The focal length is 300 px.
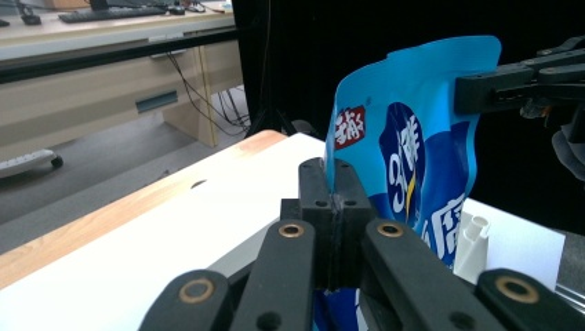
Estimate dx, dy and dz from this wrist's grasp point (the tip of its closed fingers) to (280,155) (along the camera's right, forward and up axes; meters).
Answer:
(-0.034, 0.493, 0.029)

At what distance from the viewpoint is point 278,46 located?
142.4 cm

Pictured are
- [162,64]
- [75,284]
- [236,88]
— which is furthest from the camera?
[236,88]

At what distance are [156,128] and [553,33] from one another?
80.47 inches

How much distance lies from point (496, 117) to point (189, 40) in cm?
119.6

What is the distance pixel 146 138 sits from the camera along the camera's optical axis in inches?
75.16

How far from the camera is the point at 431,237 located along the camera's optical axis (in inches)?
6.98

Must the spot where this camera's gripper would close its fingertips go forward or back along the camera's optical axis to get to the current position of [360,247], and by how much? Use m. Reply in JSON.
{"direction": "back", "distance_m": 0.034}

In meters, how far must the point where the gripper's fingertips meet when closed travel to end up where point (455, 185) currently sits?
0.10

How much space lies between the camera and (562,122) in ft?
0.70

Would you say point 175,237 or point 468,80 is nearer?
point 468,80

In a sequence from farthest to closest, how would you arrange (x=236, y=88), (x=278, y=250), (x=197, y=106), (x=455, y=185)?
1. (x=236, y=88)
2. (x=197, y=106)
3. (x=455, y=185)
4. (x=278, y=250)

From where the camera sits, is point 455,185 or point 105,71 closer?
point 455,185

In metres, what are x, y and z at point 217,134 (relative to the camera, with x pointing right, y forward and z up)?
(-0.454, 1.798, 0.188)

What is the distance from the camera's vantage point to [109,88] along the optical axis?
1.29m

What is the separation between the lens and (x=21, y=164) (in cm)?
149.2

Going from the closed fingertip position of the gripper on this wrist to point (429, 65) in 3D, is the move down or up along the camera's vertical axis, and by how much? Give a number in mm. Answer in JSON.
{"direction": "up", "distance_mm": 63}

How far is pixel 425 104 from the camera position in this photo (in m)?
0.17

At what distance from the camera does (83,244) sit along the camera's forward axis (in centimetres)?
43.0

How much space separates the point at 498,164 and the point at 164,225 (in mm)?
1256

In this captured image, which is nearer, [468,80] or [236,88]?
[468,80]

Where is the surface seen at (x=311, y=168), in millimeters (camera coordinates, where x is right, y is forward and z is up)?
(7, 115, -1)

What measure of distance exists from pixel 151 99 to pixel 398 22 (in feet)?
3.78

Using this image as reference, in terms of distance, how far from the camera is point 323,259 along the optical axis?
0.275 feet

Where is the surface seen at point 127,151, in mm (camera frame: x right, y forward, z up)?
(-988, 1780, 88)

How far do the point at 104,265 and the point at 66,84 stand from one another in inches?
43.83

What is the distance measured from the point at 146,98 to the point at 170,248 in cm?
122.6
